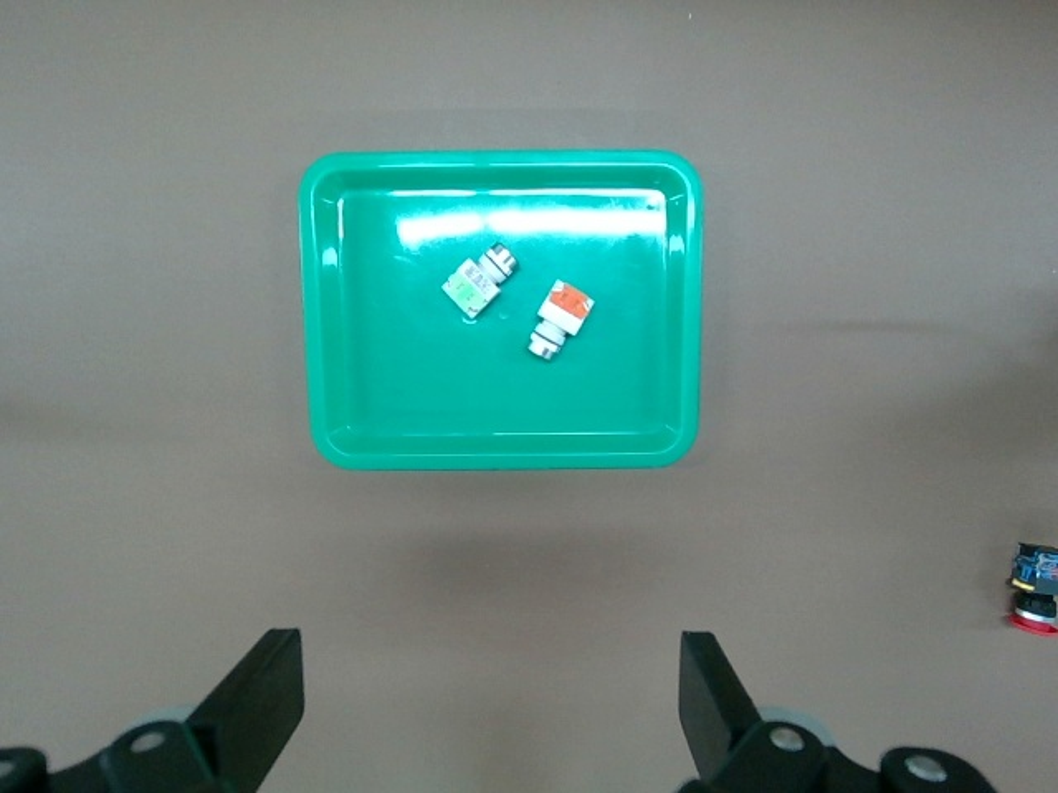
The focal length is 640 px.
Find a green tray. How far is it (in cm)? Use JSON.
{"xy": [417, 384], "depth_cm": 57.1}
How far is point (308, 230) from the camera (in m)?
0.524
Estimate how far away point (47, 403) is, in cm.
57.1
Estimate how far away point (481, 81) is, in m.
0.537
